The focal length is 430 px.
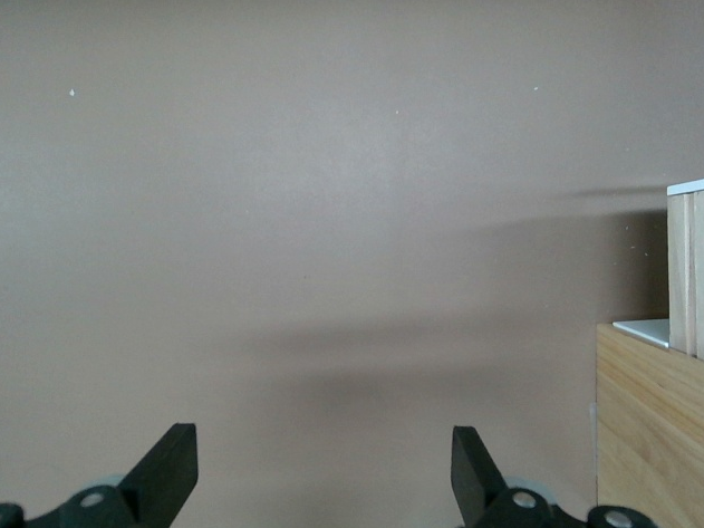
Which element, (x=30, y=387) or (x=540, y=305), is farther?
(x=30, y=387)

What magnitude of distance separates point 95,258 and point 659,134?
709 mm

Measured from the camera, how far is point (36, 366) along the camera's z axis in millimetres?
569

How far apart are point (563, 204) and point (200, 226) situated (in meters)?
0.45

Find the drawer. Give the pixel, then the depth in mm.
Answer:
(687, 271), 403 mm

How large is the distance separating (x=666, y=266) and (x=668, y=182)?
0.10 metres

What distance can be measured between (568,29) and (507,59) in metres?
0.08

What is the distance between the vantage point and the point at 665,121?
506 mm

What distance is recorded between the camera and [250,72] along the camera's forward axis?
52.2 cm

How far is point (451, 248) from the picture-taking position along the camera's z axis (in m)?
0.53

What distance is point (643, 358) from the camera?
45.0 centimetres

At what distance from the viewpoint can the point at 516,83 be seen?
0.51m

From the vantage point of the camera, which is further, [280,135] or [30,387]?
[30,387]

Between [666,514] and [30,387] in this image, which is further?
[30,387]

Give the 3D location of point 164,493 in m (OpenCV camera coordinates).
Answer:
(-0.055, 0.067, 0.125)

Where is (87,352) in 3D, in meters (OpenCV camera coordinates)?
(-0.348, 0.116, 0.564)

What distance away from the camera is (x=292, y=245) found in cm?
53.9

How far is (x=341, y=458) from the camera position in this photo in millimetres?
562
